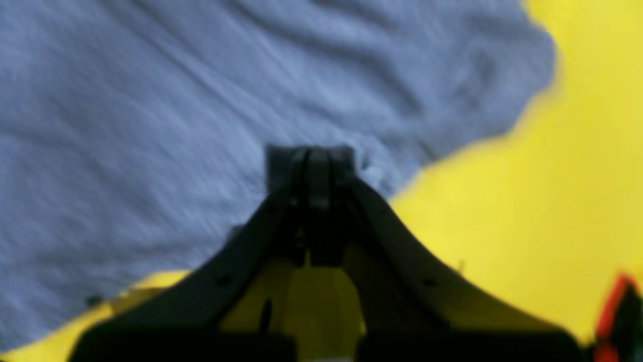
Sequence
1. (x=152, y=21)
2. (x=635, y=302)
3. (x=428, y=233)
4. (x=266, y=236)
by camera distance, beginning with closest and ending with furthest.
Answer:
(x=266, y=236) → (x=152, y=21) → (x=428, y=233) → (x=635, y=302)

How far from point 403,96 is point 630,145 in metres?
0.157

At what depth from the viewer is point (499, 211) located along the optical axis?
0.154 m

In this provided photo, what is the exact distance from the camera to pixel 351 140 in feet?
0.426

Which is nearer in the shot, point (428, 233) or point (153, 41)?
point (153, 41)

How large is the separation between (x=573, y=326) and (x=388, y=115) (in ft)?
0.684

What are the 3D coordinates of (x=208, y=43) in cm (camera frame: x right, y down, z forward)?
(-4.5, -5.5, 11.0)

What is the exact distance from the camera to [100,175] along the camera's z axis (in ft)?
0.361

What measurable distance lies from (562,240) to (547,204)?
0.031 meters

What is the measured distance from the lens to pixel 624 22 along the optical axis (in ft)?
0.486

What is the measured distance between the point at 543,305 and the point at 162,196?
0.235 m

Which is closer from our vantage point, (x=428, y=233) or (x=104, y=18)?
(x=104, y=18)

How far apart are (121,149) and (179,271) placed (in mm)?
58

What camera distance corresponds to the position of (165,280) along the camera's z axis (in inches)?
4.87

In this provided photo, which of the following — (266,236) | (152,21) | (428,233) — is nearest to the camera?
(266,236)

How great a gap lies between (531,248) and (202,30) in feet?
0.687

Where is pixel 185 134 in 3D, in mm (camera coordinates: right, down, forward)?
(-57, -20, 115)

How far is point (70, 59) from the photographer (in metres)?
0.101

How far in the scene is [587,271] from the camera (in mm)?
184

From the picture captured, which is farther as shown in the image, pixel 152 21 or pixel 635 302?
pixel 635 302

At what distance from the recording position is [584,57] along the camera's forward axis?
14.8 centimetres

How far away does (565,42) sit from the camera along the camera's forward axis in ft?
0.470

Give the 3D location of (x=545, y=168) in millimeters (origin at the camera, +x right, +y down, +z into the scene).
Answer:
(127, -7, 156)
